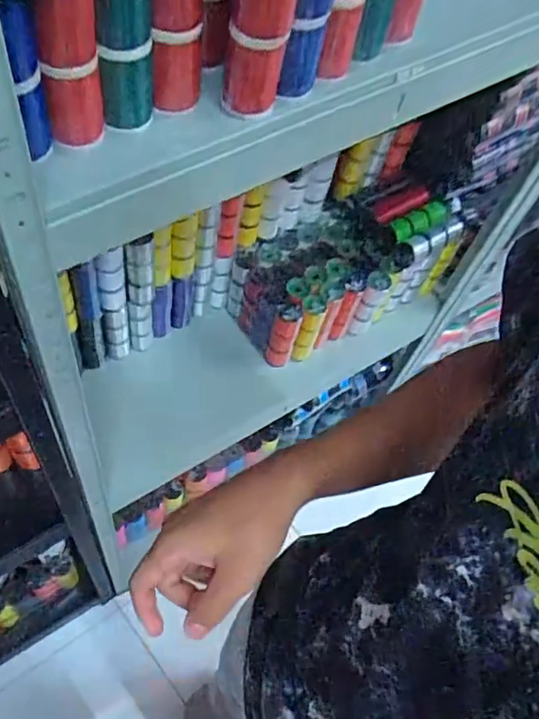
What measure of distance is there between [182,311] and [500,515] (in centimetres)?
84.5

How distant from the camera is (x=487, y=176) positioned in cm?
115.2

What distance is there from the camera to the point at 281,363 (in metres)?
1.064

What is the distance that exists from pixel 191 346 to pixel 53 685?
901 millimetres

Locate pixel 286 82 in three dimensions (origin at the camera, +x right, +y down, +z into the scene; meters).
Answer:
(0.005, -0.209, 0.531)

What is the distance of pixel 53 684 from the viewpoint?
1.155m

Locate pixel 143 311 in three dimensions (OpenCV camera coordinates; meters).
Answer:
(-0.219, -0.063, 0.945)

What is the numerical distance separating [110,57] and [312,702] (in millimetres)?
477

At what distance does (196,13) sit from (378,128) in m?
0.202

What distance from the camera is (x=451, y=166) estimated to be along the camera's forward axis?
110.6 centimetres

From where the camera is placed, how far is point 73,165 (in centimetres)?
44.9

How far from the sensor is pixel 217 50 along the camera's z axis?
0.569m

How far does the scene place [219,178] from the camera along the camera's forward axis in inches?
20.72

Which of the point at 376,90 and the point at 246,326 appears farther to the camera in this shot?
the point at 246,326

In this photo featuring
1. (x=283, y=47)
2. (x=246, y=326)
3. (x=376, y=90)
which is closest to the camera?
(x=283, y=47)

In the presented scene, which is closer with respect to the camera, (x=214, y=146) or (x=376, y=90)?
(x=214, y=146)

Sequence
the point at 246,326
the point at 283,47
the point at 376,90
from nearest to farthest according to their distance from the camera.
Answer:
the point at 283,47 → the point at 376,90 → the point at 246,326

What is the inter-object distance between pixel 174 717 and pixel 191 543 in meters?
1.066

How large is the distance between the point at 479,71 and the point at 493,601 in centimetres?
57.6

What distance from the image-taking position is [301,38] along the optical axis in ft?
1.655

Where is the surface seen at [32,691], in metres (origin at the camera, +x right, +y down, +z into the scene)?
(-0.580, 0.806, 1.127)

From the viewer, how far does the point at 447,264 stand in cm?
117.0
